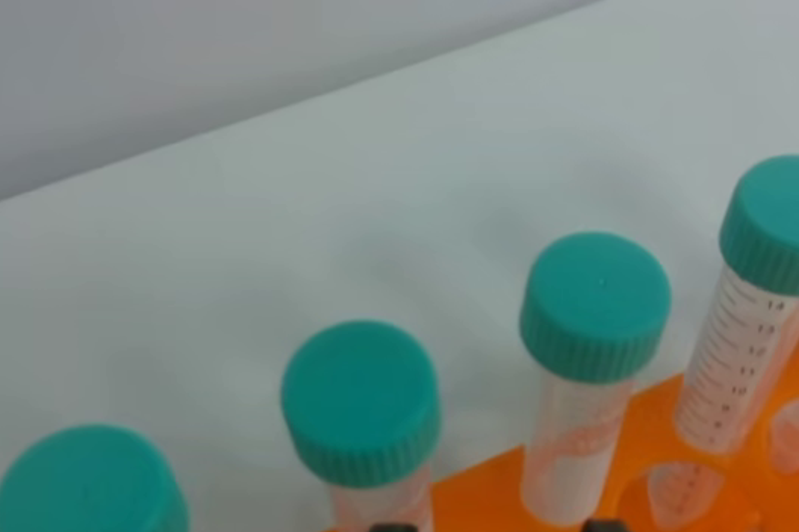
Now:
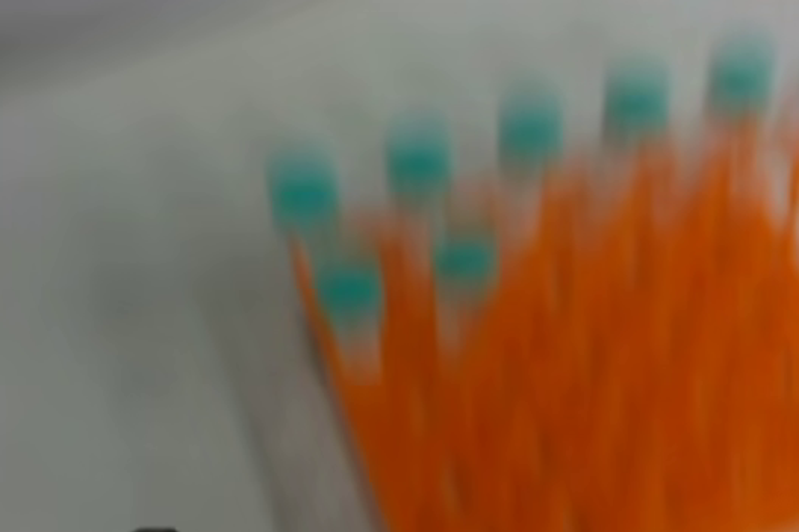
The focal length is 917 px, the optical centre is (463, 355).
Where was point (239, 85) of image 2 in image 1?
[65, 200]
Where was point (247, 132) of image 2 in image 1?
[70, 259]
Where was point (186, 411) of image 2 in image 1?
out of view
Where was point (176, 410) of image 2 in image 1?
out of view
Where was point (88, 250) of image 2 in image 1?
out of view
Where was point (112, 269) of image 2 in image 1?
out of view
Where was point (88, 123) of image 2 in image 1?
out of view
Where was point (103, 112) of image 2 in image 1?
out of view
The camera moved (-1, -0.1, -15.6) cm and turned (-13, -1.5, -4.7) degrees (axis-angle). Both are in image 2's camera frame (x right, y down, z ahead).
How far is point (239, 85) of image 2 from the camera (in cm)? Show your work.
Match in image 1: (65, 200)
Lens distortion: small
Without the rotation = (65, 200) rotated by (13, 1.5, 4.7) degrees = (90, -58)
Parallax in x = 90 − 239 = -149 px
Pixels from centre = 90 − 463 = -373 px
Depth = (focal length × move right − pixels from centre × move ahead) ÷ parallax = (917 × (-1) − (-373) × (-15.6)) ÷ (-149) = (-917 − 5818.8) ÷ (-149) = -6735.8 ÷ (-149) = 45.2 cm
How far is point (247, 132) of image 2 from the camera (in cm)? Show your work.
Match in image 1: (70, 259)
Lens distortion: small
Without the rotation = (70, 259) rotated by (13, 1.5, 4.7) degrees = (96, 9)
Parallax in x = 96 − 247 = -151 px
Pixels from centre = 96 − 463 = -367 px
Depth = (focal length × move right − pixels from centre × move ahead) ÷ parallax = (917 × (-1) − (-367) × (-15.6)) ÷ (-151) = (-917 − 5725.2) ÷ (-151) = -6642.2 ÷ (-151) = 44.0 cm
